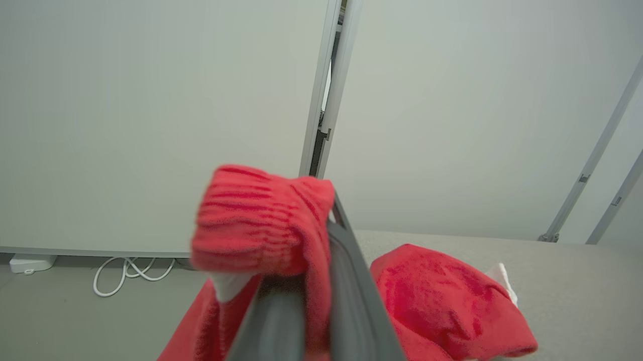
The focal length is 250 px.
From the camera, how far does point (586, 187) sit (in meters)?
0.928

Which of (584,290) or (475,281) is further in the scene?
(584,290)

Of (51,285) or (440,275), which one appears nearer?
(440,275)

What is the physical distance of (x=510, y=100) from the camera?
0.729m

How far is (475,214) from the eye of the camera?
0.902m

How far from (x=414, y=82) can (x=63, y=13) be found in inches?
31.04

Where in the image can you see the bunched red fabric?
(261, 220)

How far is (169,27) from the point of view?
499 mm

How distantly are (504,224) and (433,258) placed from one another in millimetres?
943

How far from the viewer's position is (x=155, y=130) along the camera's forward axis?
57.2cm

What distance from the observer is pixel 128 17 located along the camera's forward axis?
0.476 meters

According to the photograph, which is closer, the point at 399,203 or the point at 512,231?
the point at 399,203

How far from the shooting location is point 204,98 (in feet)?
1.862

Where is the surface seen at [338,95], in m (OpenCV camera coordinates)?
(0.049, -0.214, 0.628)

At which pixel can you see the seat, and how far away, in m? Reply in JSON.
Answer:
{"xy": [578, 280], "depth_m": 0.408}

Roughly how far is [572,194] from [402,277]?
1178mm

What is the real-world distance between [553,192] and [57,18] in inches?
62.51

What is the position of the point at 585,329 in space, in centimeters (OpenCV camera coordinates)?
(36.2, 20.4, 30.5)

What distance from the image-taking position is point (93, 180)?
1.918 feet
